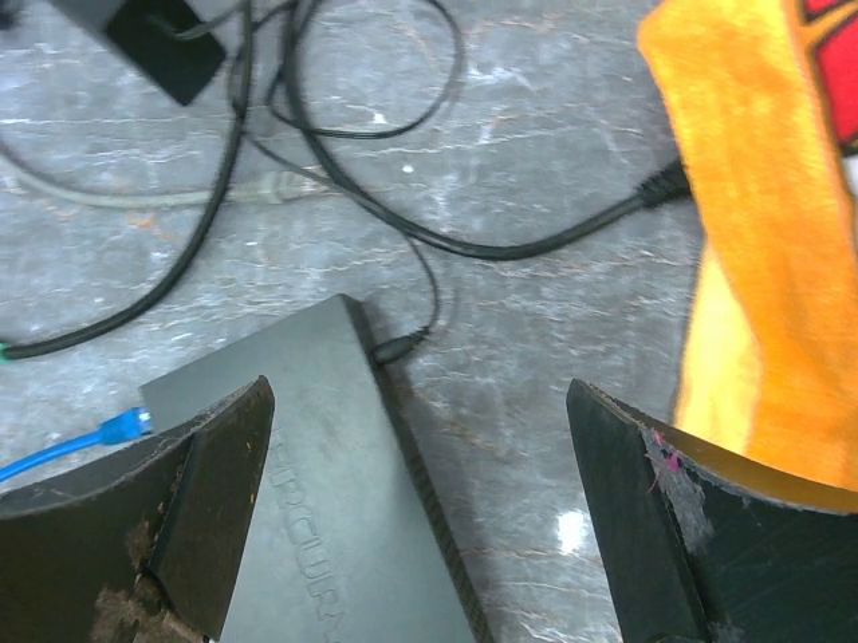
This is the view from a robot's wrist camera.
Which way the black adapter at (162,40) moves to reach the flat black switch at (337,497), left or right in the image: right.
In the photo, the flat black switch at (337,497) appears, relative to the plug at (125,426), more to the right.
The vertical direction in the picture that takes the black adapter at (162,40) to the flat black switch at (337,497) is down.
